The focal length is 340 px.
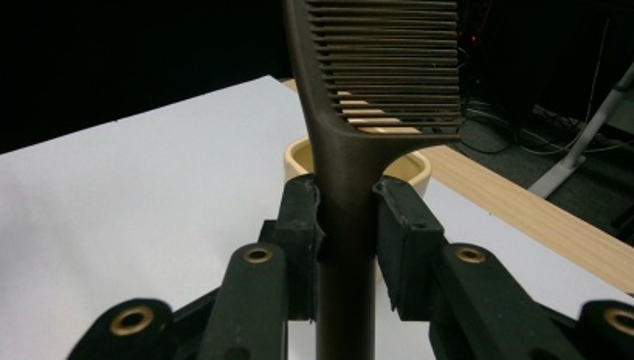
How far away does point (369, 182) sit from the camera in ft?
0.306

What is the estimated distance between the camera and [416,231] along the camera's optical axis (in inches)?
2.81

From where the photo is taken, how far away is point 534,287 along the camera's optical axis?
0.283 m

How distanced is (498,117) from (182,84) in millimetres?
1569

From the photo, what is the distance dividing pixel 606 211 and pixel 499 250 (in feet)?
4.603

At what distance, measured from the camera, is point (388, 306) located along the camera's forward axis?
0.265 metres

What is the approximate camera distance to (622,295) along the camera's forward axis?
0.913ft

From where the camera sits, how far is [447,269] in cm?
6.5

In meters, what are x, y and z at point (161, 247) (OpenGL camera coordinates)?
(-0.139, -0.060, -0.300)

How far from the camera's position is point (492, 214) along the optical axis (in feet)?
1.135

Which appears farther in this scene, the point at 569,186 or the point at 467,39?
the point at 467,39

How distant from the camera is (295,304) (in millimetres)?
75

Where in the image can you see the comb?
(354,129)

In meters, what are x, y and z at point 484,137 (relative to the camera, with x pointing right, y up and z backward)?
(0.845, 0.215, -1.697)

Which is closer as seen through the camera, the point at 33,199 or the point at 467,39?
the point at 33,199

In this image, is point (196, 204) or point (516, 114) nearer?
point (196, 204)

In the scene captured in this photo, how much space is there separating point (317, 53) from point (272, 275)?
0.061m

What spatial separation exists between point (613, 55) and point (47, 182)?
1.772m
